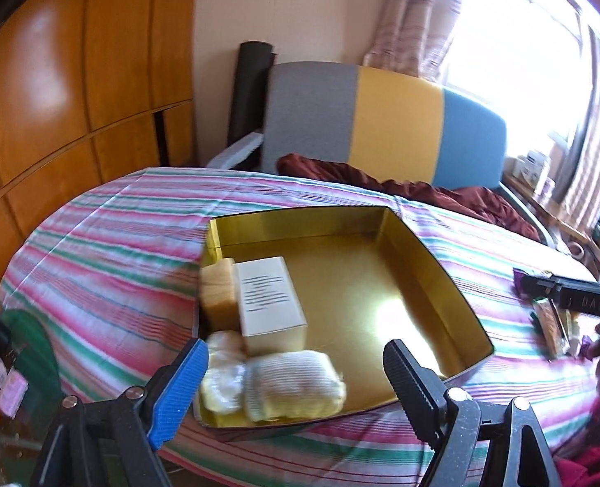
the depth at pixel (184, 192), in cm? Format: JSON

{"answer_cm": 51.6}

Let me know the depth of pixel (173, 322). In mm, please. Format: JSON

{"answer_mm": 252}

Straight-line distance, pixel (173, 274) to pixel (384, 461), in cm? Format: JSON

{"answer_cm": 33.1}

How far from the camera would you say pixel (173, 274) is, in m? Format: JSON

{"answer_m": 0.314}

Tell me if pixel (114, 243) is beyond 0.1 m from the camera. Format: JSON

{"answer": true}

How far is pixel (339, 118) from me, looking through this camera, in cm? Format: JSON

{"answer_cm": 95.0}

